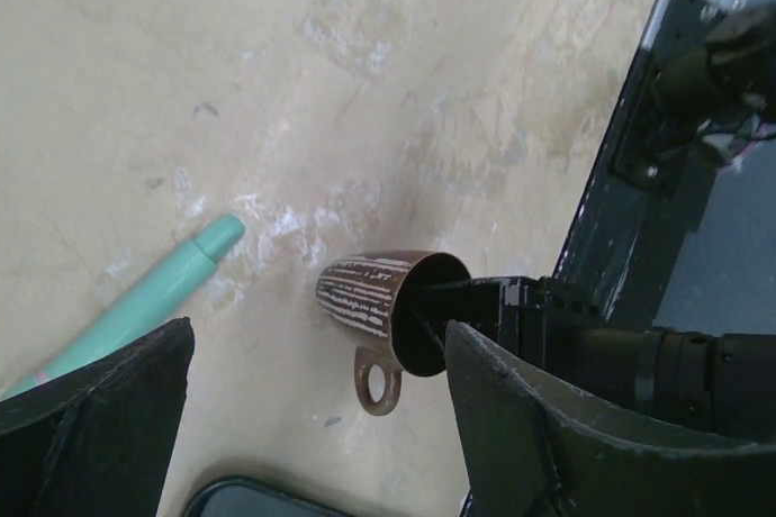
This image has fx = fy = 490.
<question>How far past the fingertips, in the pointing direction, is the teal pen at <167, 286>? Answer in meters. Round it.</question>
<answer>0.13 meters</answer>
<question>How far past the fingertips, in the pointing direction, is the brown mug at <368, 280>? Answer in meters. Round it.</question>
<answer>0.08 meters</answer>
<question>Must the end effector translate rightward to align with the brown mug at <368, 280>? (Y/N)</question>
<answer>Y</answer>
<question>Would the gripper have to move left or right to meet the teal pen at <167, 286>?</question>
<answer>left</answer>
